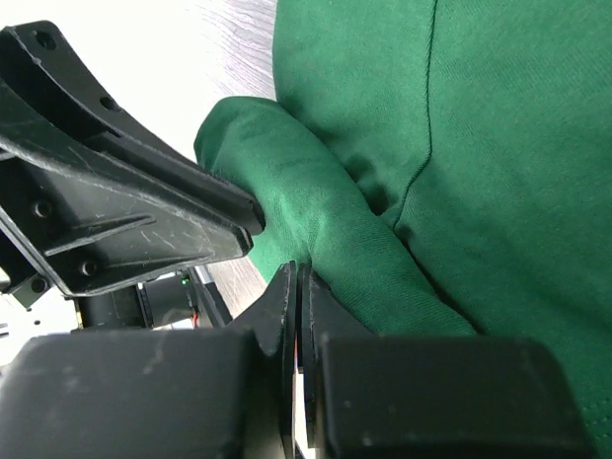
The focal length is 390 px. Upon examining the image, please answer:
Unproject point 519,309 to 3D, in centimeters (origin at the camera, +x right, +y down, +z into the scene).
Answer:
(5.7, 2.1, 10.2)

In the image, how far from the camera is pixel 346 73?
145 mm

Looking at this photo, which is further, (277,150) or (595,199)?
(277,150)

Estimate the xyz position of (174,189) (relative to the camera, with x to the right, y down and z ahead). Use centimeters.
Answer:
(-4.9, -1.5, 14.2)

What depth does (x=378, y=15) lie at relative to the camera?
0.12 m

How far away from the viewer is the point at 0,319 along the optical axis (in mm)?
399

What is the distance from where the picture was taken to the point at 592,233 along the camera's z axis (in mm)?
85

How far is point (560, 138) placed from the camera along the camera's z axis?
86 millimetres

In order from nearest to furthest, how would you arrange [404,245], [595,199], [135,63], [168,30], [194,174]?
[595,199]
[404,245]
[194,174]
[168,30]
[135,63]

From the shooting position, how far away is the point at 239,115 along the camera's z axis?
17.9cm

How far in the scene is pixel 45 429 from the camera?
30mm

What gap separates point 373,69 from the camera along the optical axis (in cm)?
13.3

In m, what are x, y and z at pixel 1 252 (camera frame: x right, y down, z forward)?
(-0.120, 0.009, 0.151)

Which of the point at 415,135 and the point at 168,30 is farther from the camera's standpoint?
the point at 168,30

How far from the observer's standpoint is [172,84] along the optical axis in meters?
0.44

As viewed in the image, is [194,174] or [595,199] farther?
[194,174]

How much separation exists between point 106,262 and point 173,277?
37.5 centimetres

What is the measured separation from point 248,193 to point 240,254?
0.090ft

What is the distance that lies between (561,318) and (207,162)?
16.1 centimetres

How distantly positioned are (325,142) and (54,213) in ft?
0.37

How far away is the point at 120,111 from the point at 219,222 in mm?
70

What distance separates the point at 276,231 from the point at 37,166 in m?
0.09

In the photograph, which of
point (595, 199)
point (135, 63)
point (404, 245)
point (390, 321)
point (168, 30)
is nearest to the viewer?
point (595, 199)
